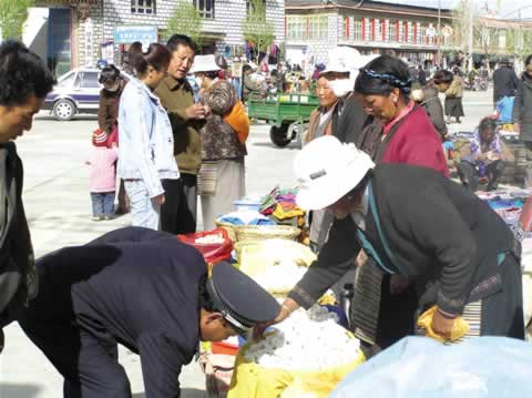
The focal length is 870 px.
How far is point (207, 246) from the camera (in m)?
5.90
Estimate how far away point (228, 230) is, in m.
6.41
